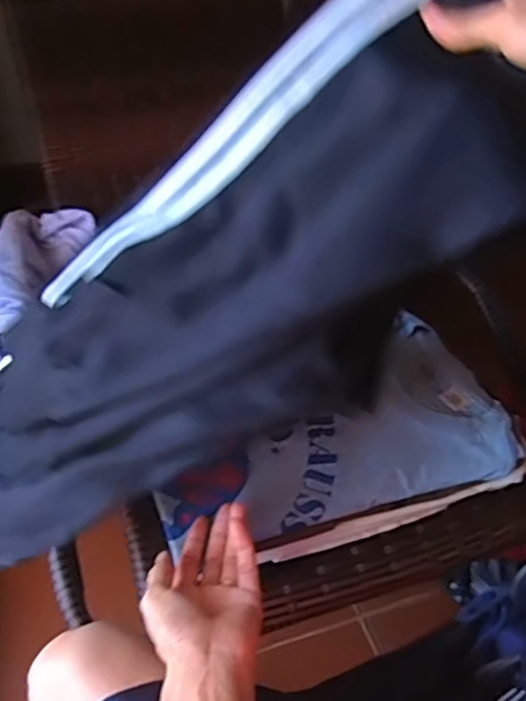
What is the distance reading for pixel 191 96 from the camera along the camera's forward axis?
3.430 ft

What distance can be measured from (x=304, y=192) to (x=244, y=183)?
0.218 ft

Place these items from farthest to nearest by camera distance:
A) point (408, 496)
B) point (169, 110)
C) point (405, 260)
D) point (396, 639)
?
point (169, 110) → point (396, 639) → point (408, 496) → point (405, 260)

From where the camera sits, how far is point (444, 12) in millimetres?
443

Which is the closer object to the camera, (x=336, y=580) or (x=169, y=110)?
(x=336, y=580)

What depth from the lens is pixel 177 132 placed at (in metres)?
1.017

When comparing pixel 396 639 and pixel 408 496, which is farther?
pixel 396 639

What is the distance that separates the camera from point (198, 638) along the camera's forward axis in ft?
1.272

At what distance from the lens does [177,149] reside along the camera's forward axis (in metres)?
1.014

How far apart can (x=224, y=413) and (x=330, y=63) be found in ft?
0.886

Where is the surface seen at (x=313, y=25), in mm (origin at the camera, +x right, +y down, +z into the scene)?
(37, -236, 473)

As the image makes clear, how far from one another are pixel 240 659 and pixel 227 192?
1.099 feet

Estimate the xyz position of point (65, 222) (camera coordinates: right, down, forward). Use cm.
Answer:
(-29.1, -18.7, 94.4)

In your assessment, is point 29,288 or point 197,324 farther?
point 29,288

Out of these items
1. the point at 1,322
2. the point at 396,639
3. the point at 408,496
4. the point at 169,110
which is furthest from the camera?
the point at 169,110

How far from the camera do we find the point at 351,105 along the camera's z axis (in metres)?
0.438

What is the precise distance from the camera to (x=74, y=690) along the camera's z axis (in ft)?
1.504

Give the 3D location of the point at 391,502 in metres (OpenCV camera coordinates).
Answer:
(0.119, 0.141, 0.569)

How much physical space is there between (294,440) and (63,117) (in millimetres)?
729

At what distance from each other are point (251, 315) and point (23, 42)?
87.5 centimetres

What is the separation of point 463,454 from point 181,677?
0.339 m

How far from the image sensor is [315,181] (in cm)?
43.5

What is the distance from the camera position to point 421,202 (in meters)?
0.391
